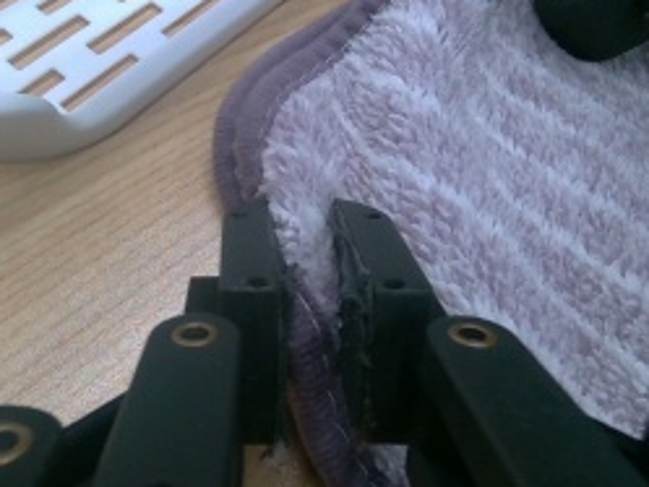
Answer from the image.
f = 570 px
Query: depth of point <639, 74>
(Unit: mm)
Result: 138 mm
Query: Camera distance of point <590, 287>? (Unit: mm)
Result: 102 mm
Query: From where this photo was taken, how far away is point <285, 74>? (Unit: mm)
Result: 113 mm
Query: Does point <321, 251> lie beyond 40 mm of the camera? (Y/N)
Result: Y
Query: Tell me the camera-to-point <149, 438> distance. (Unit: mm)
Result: 54 mm
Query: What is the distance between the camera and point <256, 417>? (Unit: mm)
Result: 78 mm
